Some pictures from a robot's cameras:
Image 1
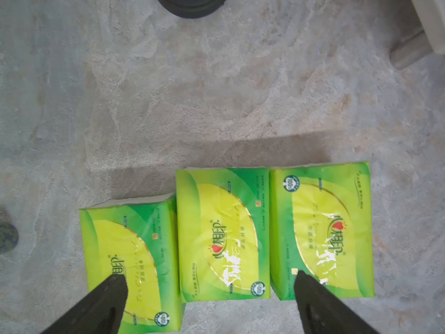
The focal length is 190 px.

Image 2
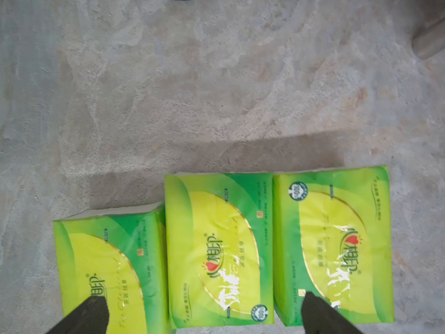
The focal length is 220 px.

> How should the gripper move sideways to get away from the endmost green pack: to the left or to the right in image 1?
left
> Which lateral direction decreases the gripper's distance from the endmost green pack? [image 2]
right
